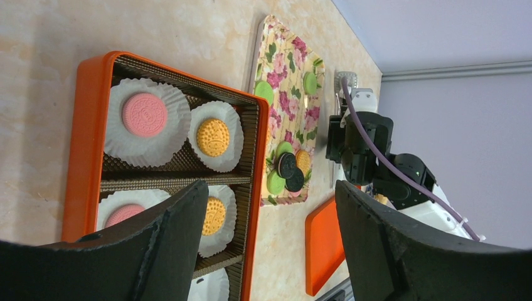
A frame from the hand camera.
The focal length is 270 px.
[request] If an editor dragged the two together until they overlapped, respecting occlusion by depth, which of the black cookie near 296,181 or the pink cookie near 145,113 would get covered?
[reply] The black cookie.
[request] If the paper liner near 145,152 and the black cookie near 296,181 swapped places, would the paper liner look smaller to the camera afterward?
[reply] Yes.
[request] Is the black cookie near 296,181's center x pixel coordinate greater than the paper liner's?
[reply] Yes.
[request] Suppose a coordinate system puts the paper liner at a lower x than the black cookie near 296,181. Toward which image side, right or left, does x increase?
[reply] Right.
